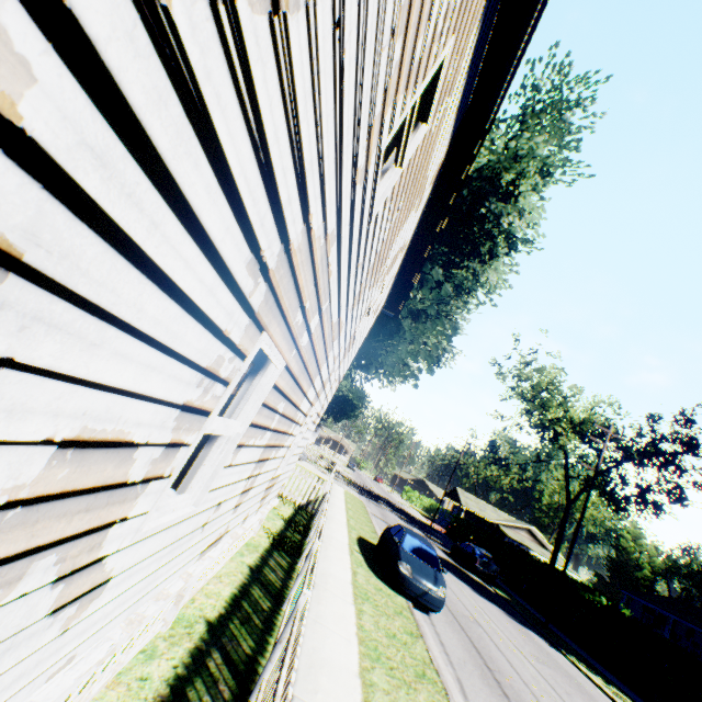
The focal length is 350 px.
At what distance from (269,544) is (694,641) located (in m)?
45.8

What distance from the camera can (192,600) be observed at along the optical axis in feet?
18.0

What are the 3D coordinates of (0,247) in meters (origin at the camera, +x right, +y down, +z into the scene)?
(-0.80, -0.24, 0.80)

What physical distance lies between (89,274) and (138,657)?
16.5 ft

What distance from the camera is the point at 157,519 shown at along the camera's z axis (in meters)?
2.56

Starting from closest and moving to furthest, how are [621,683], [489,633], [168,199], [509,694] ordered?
[168,199]
[509,694]
[489,633]
[621,683]

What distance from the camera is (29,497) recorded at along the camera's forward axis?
49.2 inches

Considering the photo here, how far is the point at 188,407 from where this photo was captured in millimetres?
2061

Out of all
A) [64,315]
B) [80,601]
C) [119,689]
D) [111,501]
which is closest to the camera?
[64,315]

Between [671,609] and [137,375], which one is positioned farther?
[671,609]

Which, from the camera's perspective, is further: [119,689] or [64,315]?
[119,689]

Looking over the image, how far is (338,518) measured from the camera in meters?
17.3

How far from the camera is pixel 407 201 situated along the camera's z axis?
19.1 ft

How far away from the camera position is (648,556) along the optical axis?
222 feet

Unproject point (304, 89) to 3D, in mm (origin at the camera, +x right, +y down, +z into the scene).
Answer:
(-211, -1186, 1592)

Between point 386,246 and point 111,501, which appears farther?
point 386,246

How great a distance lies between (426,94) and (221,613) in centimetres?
782

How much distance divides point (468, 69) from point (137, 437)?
20.9 feet

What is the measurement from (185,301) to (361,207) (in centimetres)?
237

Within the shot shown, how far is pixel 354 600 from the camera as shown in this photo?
8578 millimetres

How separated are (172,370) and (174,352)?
0.11 metres

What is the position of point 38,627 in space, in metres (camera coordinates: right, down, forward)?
(-1.53, 1.36, 1.72)

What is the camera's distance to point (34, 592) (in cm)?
155
